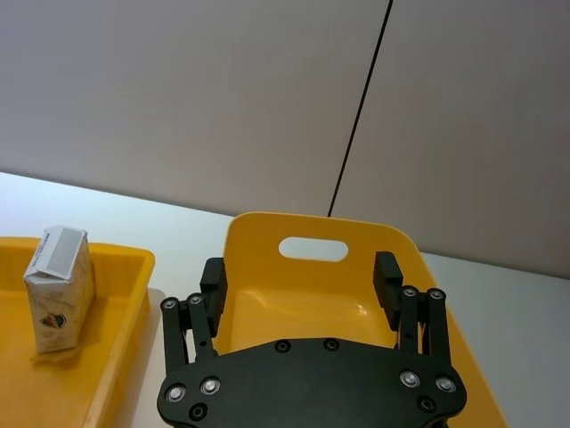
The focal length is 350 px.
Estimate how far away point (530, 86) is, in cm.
39.7
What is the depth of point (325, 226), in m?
0.385
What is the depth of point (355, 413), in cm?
9.4
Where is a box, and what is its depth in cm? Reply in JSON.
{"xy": [58, 276], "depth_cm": 27.5}
